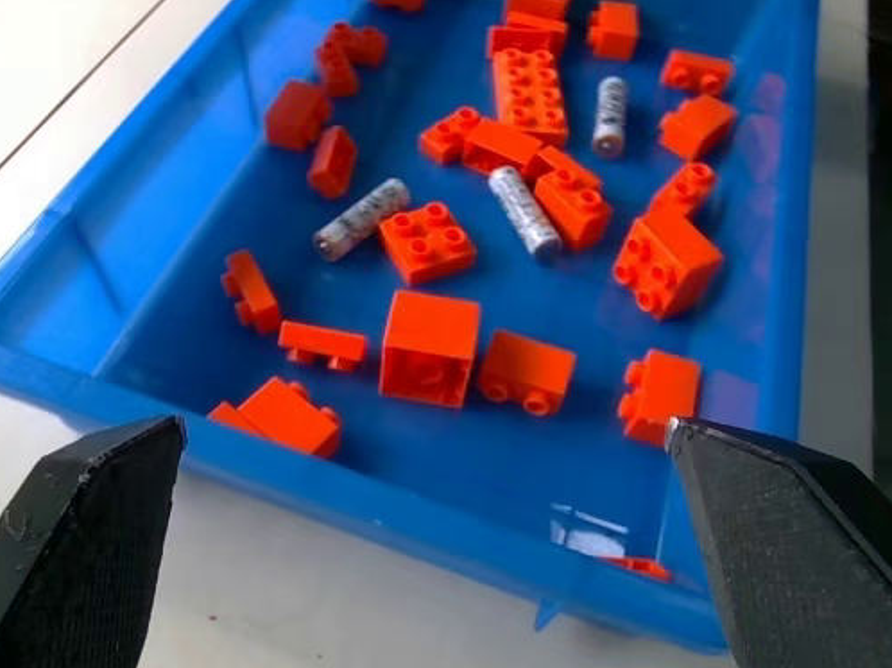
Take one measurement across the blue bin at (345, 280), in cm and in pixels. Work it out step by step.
Physical size ≈ 23.3 cm
Edge pixels: (1, 262), (800, 304)
Size in pixels = sqrt((800 - 1)^2 + (304 - 262)^2) = 800 px
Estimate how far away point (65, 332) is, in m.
0.226
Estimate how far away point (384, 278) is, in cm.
27.4
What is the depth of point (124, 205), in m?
0.235
